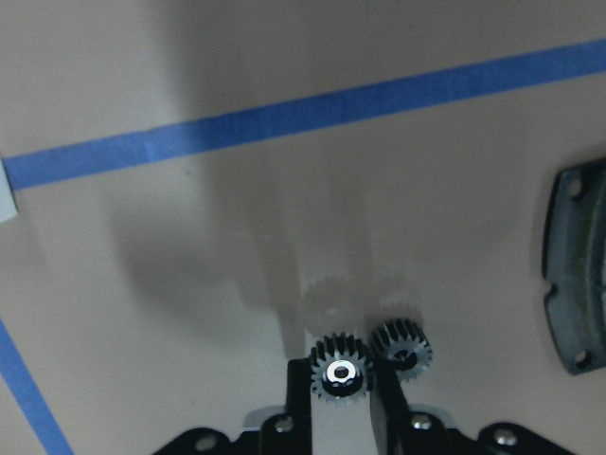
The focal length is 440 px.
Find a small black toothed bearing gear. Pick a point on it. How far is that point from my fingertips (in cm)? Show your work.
Where the fingertips would meet: at (339, 386), depth ≈ 16.0 cm
Small black toothed bearing gear: at (339, 357), depth ≈ 15.1 cm
Ahead = object depth − fingertip depth = 15.1 − 16.0 = -0.9 cm
Right of the fingertips ≈ -0.1 cm
Down from the fingertips ≈ -1.3 cm
Total distance = √(ahead² + right² + down²) = √((-0.9)² + (-0.1)² + (-1.3)²) = 1.6 cm
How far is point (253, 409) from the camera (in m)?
0.17
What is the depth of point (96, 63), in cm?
12.2
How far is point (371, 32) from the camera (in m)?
0.13
